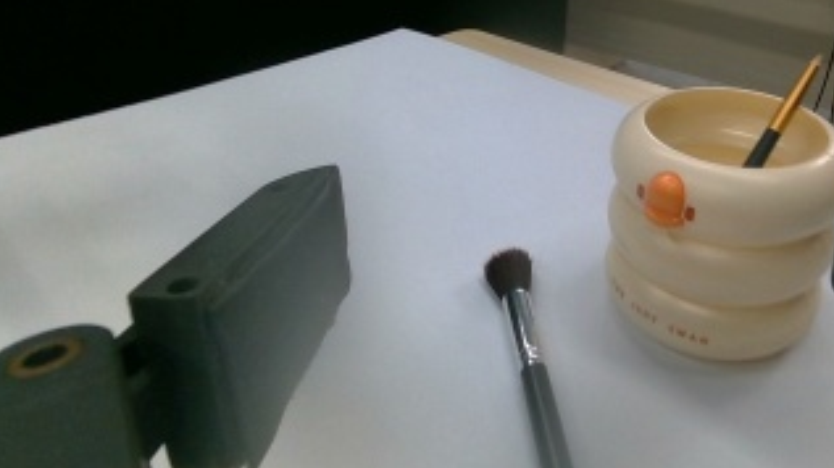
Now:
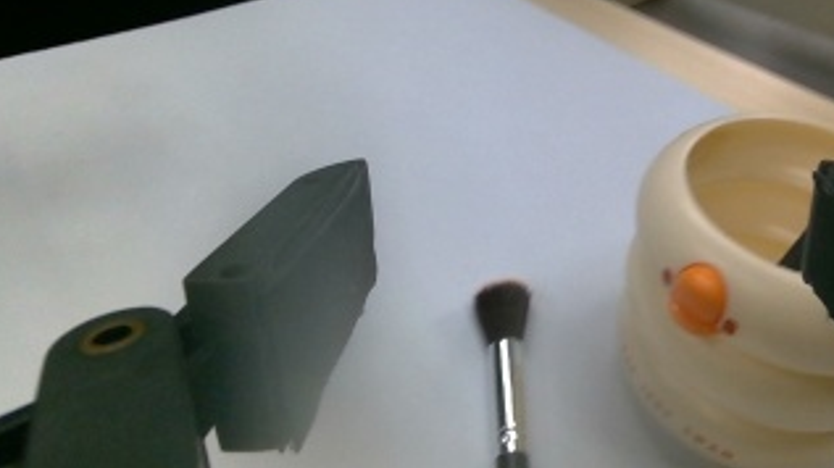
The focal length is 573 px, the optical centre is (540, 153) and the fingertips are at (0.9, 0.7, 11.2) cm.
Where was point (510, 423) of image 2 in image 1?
[527, 345]
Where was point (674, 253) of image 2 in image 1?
[644, 175]
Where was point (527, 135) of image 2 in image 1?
[511, 153]
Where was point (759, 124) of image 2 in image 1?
[698, 95]
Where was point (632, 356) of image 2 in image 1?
[621, 283]
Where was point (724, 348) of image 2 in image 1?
[689, 239]
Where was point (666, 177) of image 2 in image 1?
[631, 130]
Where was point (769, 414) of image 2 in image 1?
[733, 292]
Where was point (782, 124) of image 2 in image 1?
[720, 94]
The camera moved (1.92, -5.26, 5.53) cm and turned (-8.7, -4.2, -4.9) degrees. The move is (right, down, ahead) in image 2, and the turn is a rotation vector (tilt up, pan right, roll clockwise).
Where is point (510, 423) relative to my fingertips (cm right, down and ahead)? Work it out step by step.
Same point in image 1: (527, 345)
Lens distortion: small
Corrected for the turn = (527, 345) rotated by (8.7, 4.2, 4.9) degrees = (557, 252)
Parallax in y = 252 - 423 = -171 px
Pixels from centre = 252 - 153 = 99 px
Depth = (focal length * move down - pixels from centre * move ahead) / parallax = (573 * (-5.26) - 99 * 5.53) / (-171) = (-3013.98 - 547.47) / (-171) = -3561.45 / (-171) = 20.8 cm
Right of the camera = (x - centre x) * depth / focal length = (510 - 540) * 20.8 / 573 = -1.1 cm
Down from the camera = (y - centre y) * depth / focal length = (423 - 153) * 20.8 / 573 = 9.8 cm
Offset = (right, down, depth) - fingertips = (-1.1, 9.8, 20.8) - (0.9, 0.7, 11.2) = (-2.0, 9.1, 9.6) cm
Is that point where the fingertips would close? no
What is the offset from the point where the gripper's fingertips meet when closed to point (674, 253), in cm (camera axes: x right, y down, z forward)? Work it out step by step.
Same point in image 1: (644, 175)
Lens distortion: small
Corrected for the turn = (644, 175) rotated by (8.7, 4.2, 4.9) degrees = (690, 98)
Parallax in y = 98 - 253 = -155 px
Pixels from centre = 98 - 153 = -55 px
Depth = (focal length * move down - pixels from centre * move ahead) / parallax = (573 * (-5.26) - (-55) * 5.53) / (-155) = (-3013.98 - (-304.15)) / (-155) = -2709.83 / (-155) = 17.5 cm
Right of the camera = (x - centre x) * depth / focal length = (674 - 540) * 17.5 / 573 = 4.1 cm
Down from the camera = (y - centre y) * depth / focal length = (253 - 153) * 17.5 / 573 = 3.1 cm
Offset = (right, down, depth) - fingertips = (4.1, 3.1, 17.5) - (0.9, 0.7, 11.2) = (3.2, 2.4, 6.3) cm
Is that point where the fingertips would close? no
